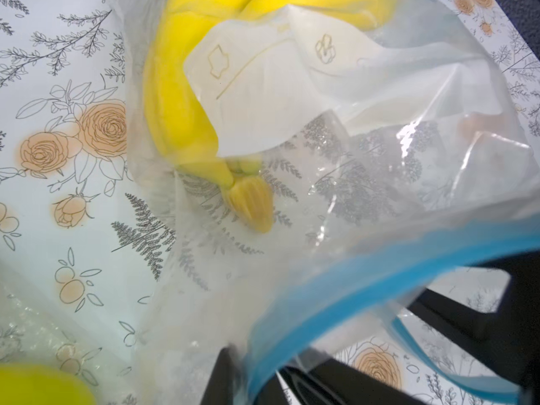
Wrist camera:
Prompt: The banana seen at (180, 79), relative to the gripper: left side or right side?
a) right
b) left
Response: b) left

Prompt: how far till the fingertips are even with the banana seen at (180, 79)
a) 6 centimetres
b) 4 centimetres
c) 3 centimetres
d) 9 centimetres
Response: d) 9 centimetres

Prompt: In the wrist camera image, does the gripper need to move up or down to point straight at the banana seen at (180, 79)?
a) up
b) down
Response: a) up

